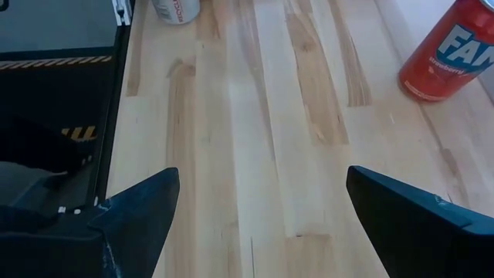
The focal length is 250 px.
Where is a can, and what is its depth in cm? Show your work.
Pixel: (453, 55)
Edges: (431, 31), (481, 71)
Apparent span = √((481 - 431)² + (71 - 31)²) = 64 px
True span ≈ 6.2 cm
Distance from the camera = focal length · true span / apparent span = 250 · 6.2 / 64 = 24.2 cm
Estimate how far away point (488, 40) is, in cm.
21.5
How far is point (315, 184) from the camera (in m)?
0.270
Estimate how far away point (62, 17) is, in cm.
160.2
